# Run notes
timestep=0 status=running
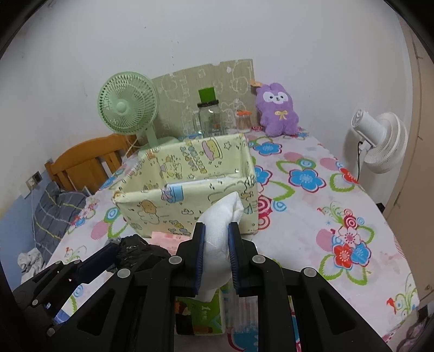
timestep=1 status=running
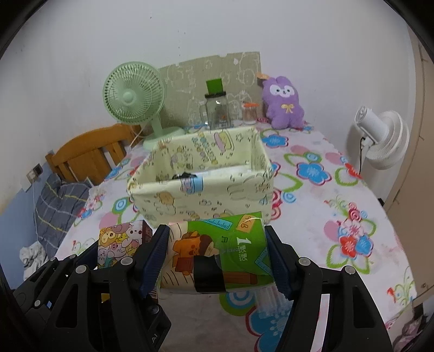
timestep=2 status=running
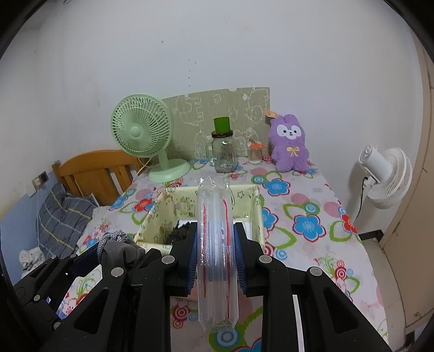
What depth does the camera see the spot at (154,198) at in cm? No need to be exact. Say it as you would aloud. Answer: Fifty centimetres
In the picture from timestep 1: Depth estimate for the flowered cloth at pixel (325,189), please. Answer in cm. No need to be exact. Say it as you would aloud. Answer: Twenty-seven centimetres
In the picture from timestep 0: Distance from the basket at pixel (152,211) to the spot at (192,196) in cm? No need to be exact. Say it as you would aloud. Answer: Six centimetres
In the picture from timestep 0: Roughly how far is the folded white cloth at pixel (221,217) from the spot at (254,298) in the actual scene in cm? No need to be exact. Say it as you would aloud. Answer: Twelve centimetres
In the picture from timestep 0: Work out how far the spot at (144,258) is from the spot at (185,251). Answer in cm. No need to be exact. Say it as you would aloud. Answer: Five centimetres
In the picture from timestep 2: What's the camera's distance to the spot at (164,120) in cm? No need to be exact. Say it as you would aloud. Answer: Forty-five centimetres
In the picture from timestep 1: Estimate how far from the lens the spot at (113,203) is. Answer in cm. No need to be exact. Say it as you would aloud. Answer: Thirty-five centimetres
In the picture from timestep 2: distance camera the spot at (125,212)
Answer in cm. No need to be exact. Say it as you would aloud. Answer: Forty-six centimetres
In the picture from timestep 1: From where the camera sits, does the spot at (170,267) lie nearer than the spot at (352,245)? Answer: Yes
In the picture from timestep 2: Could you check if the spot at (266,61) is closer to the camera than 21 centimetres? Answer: No
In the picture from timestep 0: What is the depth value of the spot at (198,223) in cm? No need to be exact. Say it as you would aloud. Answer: Twelve centimetres
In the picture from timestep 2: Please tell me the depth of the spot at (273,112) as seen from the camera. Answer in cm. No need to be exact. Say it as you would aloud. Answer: Fifty-six centimetres
